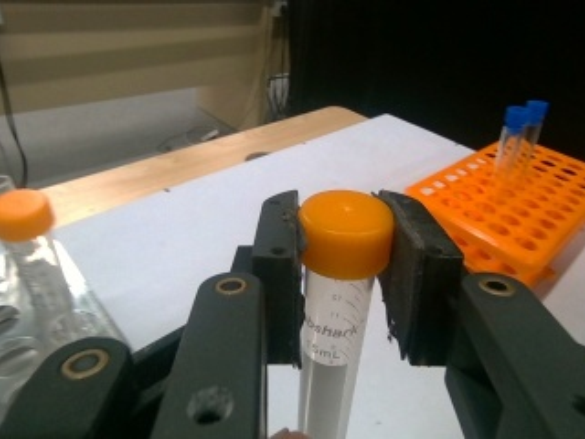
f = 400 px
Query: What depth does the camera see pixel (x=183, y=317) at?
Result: Looks like 27.5 cm.
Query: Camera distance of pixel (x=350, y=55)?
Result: I'd estimate 143.6 cm.
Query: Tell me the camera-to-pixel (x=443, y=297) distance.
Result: It's about 7.6 cm away.
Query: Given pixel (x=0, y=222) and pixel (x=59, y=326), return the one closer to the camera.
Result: Pixel (x=0, y=222), I think.
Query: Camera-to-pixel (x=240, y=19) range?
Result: Its depth is about 165.8 cm.
